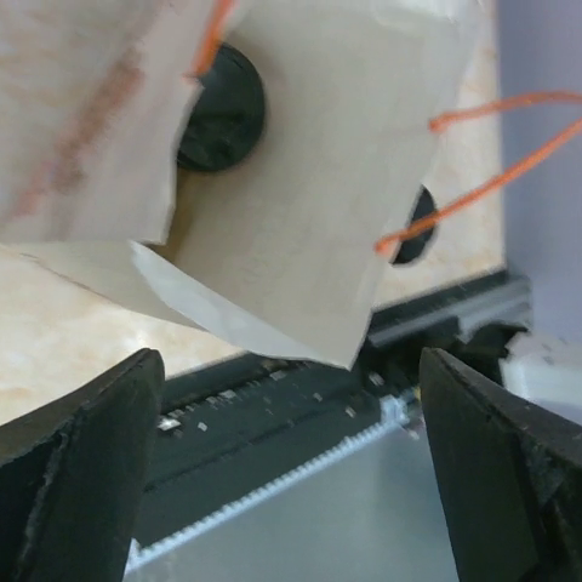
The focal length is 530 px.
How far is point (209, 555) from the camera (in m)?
0.516
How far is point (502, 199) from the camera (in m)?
0.809
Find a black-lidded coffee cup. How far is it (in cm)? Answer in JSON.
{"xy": [223, 107], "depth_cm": 35.9}
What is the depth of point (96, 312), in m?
0.433
